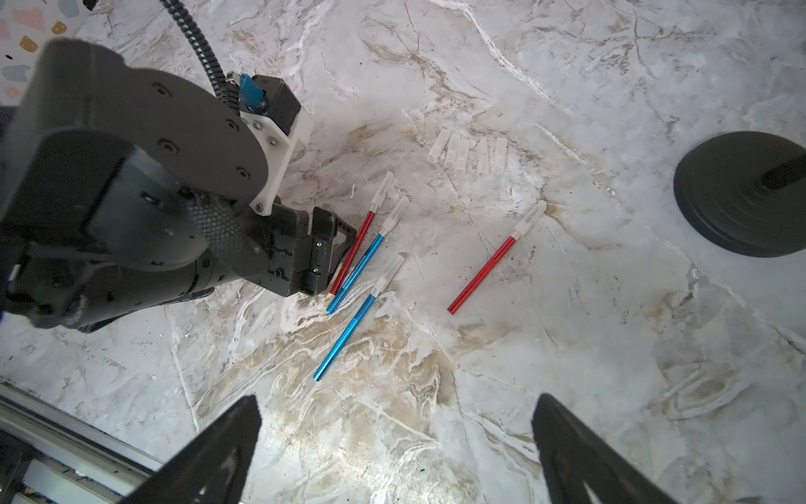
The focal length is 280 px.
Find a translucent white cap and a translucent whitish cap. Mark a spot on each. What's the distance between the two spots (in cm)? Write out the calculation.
Translucent white cap: pixel (390, 223), depth ≈ 30.9 cm
Translucent whitish cap: pixel (379, 198), depth ≈ 32.5 cm
Offset in the image plane ≈ 3.1 cm
Depth offset = 32.5 − 30.9 = 1.6 cm
Distance = √(offset in the image plane² + depth offset²) = √(3.1² + 1.6²) = 3.5 cm
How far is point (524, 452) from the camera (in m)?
0.24
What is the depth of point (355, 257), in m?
0.31
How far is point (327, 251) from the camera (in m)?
0.23
